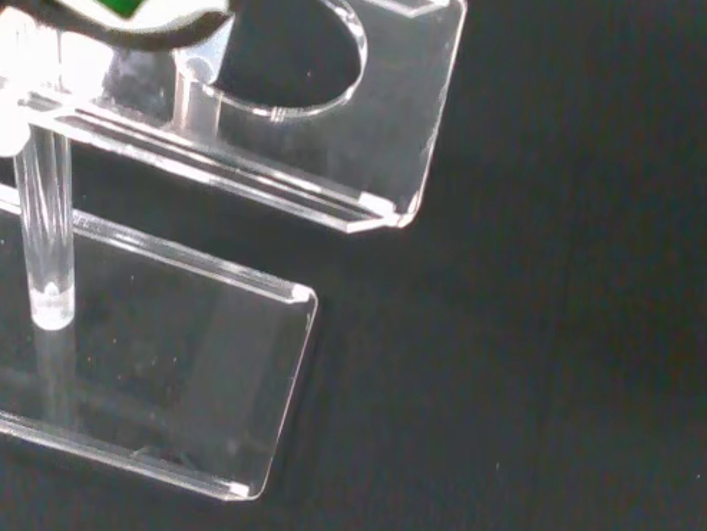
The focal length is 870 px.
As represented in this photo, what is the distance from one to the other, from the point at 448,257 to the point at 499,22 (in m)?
0.17

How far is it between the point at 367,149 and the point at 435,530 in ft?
0.68

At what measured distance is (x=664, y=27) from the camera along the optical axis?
0.55 metres

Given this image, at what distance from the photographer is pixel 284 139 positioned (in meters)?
0.19

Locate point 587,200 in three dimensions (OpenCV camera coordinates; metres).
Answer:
(0.122, -0.034, 0.463)

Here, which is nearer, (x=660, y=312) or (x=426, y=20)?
(x=426, y=20)

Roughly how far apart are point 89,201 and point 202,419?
4.41 inches

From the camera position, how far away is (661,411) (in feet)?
1.34

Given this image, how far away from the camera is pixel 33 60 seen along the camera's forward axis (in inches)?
7.11

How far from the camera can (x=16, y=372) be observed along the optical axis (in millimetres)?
338

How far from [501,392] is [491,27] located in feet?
0.75

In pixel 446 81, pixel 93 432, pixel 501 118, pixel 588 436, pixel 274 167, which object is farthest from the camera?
pixel 501 118

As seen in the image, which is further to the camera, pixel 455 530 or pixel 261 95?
pixel 261 95

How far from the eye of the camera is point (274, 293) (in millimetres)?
385

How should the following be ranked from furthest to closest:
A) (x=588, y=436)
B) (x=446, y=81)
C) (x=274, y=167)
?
(x=588, y=436)
(x=446, y=81)
(x=274, y=167)

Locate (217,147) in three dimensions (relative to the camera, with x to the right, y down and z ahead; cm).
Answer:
(-2.9, -2.5, 18.5)

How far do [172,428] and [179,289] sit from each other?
0.204 feet

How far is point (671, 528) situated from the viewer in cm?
38.0

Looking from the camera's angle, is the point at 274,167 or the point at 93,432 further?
the point at 93,432

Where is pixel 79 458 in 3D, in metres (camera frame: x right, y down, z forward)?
(-0.103, 0.073, 0.328)

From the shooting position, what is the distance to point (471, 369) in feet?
1.29

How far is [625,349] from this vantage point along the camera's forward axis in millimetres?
421

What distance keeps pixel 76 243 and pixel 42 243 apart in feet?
0.26
